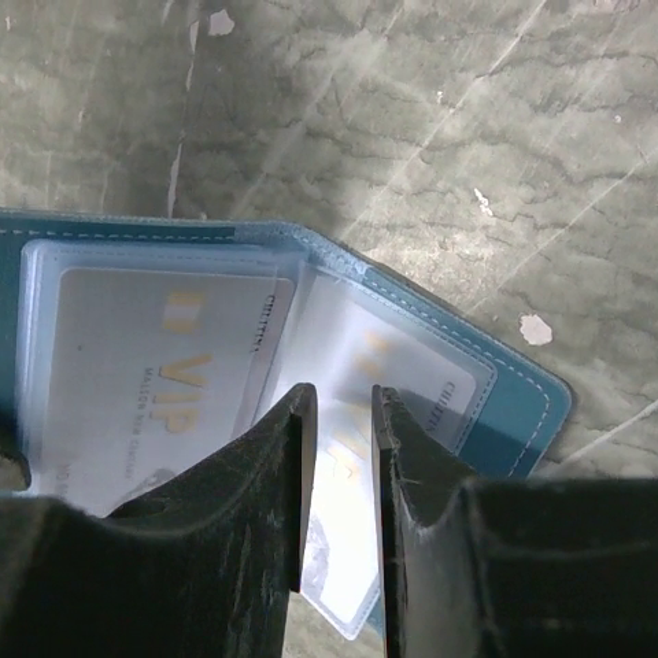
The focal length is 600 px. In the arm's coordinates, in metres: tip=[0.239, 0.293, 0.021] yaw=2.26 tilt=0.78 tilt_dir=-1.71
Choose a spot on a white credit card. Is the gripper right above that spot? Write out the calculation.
White credit card: pixel (165, 335)
Spot straight below the gripper: (365, 387)
Error right in the image ~ -0.032 m
Error up in the image ~ 0.019 m
Image right, in the arm's axes = (cos(yaw), sin(yaw)) = (cos(2.26), sin(2.26)) = (-0.636, 0.772)
Image up, in the arm's axes = (-sin(yaw), cos(yaw)) = (-0.772, -0.636)
Move = error right * image right + error up * image up = -0.032 * (-0.636, 0.772) + 0.019 * (-0.772, -0.636) = (0.006, -0.037) m
Target = tip + move = (0.239, 0.293) + (0.006, -0.037) = (0.245, 0.256) m
Length of the move = sqrt(0.006**2 + (-0.037)**2) = 0.037 m
Lined up (within 0.02 m)? 0.037 >= 0.02, so no
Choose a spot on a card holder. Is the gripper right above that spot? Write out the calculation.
Card holder: pixel (362, 332)
Spot straight below the gripper: (365, 387)
Error right in the image ~ -0.002 m
Error up in the image ~ 0.015 m
Image right, in the arm's axes = (cos(yaw), sin(yaw)) = (cos(2.26), sin(2.26)) = (-0.636, 0.772)
Image up, in the arm's axes = (-sin(yaw), cos(yaw)) = (-0.772, -0.636)
Move = error right * image right + error up * image up = -0.002 * (-0.636, 0.772) + 0.015 * (-0.772, -0.636) = (-0.010, -0.011) m
Target = tip + move = (0.239, 0.293) + (-0.010, -0.011) = (0.229, 0.282) m
Length of the move = sqrt((-0.010)**2 + (-0.011)**2) = 0.015 m
Lined up (within 0.02 m)? 0.015 < 0.02, so yes
